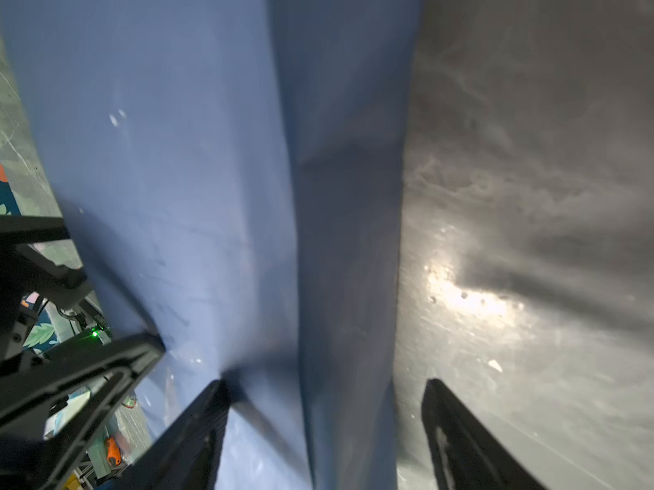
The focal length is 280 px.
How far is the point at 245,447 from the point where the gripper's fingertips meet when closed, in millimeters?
36

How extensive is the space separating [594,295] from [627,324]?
13mm

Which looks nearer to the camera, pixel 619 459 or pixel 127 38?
pixel 127 38

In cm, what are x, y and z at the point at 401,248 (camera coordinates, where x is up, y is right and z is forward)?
(-0.1, 3.4, 12.6)

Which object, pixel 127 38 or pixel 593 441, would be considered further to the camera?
pixel 593 441

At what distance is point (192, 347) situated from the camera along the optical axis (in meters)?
0.101

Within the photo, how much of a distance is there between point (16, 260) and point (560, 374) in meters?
0.266

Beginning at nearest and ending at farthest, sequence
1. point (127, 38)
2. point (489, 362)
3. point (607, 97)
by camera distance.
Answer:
point (127, 38) → point (607, 97) → point (489, 362)

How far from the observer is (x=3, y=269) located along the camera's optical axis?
146 millimetres

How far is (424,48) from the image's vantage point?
9.4 cm

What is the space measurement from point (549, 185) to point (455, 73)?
0.047 meters

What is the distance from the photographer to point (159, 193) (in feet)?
0.224

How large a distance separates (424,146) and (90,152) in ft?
0.359

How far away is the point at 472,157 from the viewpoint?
0.099 metres

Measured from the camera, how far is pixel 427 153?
0.348 feet

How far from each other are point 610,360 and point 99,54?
0.585 ft

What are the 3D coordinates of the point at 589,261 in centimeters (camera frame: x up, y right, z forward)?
(-0.5, 8.8, 9.3)

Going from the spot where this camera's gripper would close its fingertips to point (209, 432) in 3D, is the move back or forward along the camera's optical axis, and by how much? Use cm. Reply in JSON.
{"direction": "back", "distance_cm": 1.8}

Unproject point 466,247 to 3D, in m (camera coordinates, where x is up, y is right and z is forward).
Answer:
(-0.001, 0.056, 0.112)

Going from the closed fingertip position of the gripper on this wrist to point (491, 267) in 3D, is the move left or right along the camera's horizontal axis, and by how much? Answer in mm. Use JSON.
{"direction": "right", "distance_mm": 67}

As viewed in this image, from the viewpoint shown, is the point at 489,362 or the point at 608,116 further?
the point at 489,362

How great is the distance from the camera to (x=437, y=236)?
11.5cm

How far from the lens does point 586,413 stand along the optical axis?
0.112 m

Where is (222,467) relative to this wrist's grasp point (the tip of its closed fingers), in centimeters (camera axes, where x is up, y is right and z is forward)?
(-4.3, -4.3, 2.5)

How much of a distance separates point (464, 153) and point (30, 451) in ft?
0.642

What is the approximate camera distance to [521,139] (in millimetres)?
90

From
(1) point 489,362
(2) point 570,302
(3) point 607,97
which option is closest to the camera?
(3) point 607,97
